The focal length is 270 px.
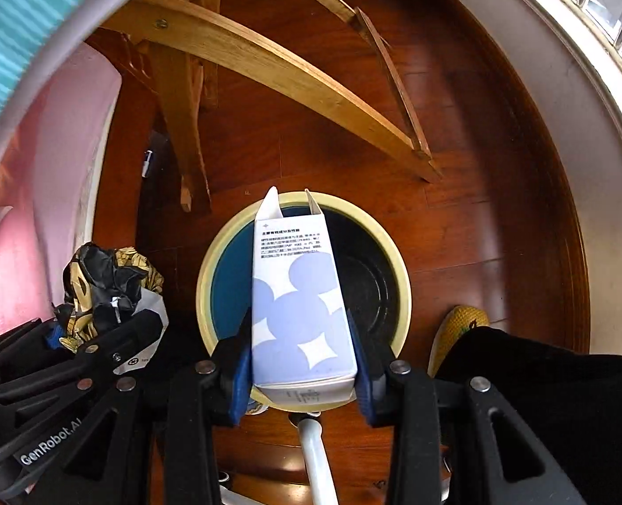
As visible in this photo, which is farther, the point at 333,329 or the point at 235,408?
the point at 333,329

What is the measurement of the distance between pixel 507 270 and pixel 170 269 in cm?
76.1

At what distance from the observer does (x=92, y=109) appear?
0.339 meters

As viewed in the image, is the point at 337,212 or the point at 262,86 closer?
the point at 337,212

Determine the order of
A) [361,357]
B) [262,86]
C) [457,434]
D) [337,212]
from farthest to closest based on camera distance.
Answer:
[262,86]
[337,212]
[361,357]
[457,434]

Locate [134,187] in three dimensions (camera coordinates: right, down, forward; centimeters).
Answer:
(-37.2, -13.3, 47.5)

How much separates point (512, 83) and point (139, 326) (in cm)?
78.0

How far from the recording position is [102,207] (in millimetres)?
386

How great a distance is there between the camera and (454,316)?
16.96 inches

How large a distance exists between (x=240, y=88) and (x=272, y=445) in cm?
91.2

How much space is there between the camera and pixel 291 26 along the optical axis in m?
0.663

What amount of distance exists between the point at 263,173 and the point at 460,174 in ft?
1.407

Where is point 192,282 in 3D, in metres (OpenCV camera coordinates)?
(-0.278, 0.072, 0.595)

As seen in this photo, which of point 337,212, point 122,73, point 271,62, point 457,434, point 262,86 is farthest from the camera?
point 262,86

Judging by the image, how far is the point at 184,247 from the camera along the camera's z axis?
24.15 inches

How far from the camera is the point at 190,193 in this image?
453mm

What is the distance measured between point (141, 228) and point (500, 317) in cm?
90.4

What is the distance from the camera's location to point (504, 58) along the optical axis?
1.331 feet

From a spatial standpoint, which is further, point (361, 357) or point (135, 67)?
point (135, 67)

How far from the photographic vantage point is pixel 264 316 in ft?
0.318

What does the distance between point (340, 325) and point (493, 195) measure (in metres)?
0.542

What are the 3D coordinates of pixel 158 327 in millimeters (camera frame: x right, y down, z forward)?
(-78, 39, 121)

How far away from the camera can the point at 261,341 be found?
9.1cm
